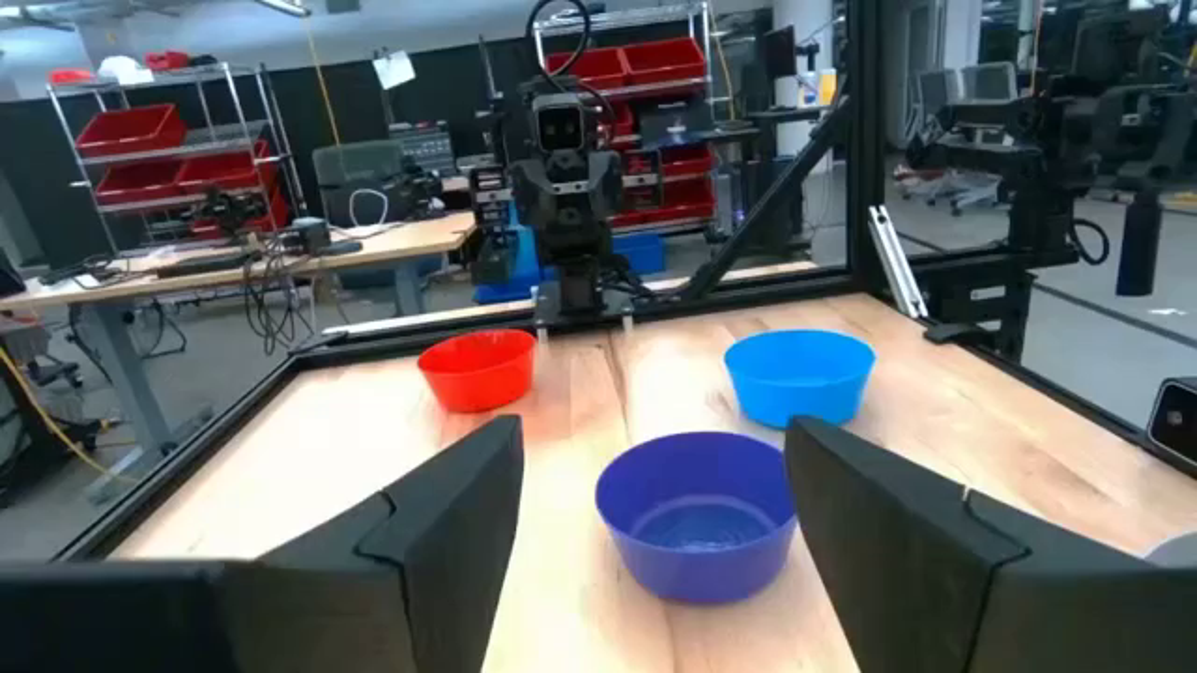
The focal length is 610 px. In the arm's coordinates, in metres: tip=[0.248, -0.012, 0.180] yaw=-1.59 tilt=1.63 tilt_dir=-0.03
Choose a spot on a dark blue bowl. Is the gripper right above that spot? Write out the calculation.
Dark blue bowl: at (698, 513)
Going straight down, the gripper lands: below the picture
Offset right in the picture ≈ 0.030 m
Offset up in the picture ≈ 0.245 m
Picture right, in the arm's axes = (cos(yaw), sin(yaw)) = (cos(-1.59), sin(-1.59)) = (-0.019, -1.000)
Picture up, in the arm's axes = (-sin(yaw), cos(yaw)) = (1.000, -0.019)
Move = offset right × picture right + offset up × picture up = 0.030 × (-0.019, -1.000) + 0.245 × (1.000, -0.019) = (0.244, -0.035) m
Target = tip + move = (0.248, -0.012) + (0.244, -0.035) = (0.492, -0.047) m
Distance to move = √(0.244² + (-0.035)²) = 0.246 m
Lined up (within 0.02 m)? 0.246 ≥ 0.02, so no
